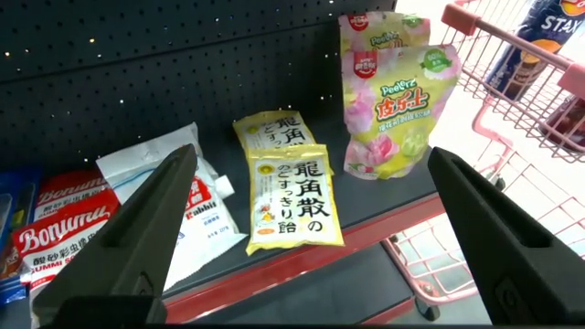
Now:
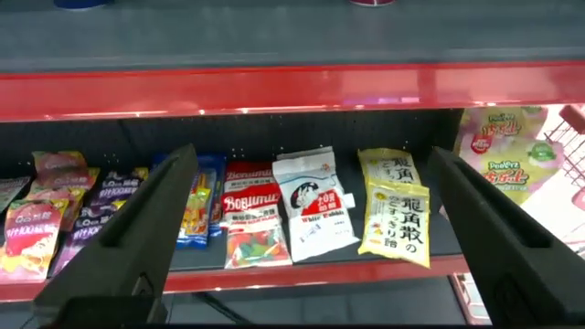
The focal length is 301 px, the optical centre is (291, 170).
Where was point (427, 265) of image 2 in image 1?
[340, 242]
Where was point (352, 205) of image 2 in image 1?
[228, 191]
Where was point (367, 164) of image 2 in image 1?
[246, 134]
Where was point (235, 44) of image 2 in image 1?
out of view
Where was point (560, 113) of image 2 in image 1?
[443, 19]
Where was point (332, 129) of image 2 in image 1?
[185, 98]
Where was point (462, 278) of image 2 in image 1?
[394, 239]
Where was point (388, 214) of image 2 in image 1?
[278, 190]
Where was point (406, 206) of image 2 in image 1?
[300, 173]
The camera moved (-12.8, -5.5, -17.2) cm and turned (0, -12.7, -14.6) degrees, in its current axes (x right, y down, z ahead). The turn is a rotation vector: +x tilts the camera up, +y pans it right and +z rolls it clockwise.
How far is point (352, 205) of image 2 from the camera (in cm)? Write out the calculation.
Same point in image 1: (228, 191)
Lens distortion: small
Corrected for the turn = (228, 191) rotated by (0, 12.7, 14.6) degrees = (292, 183)
Shift in x = 292 - 352 = -60 px
Pixels from centre = 292 - 291 = 1 px
Depth = (focal length · move right - pixels from centre · move ahead) / shift = (301 · (-12.8) - 1 · (-17.2)) / (-60) = (-3852.8 - (-17.2)) / (-60) = -3835.6 / (-60) = 63.9 cm
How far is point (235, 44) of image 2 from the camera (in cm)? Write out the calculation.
Same point in image 1: out of view, so can't triangulate
Depth ≈ 28.6 cm
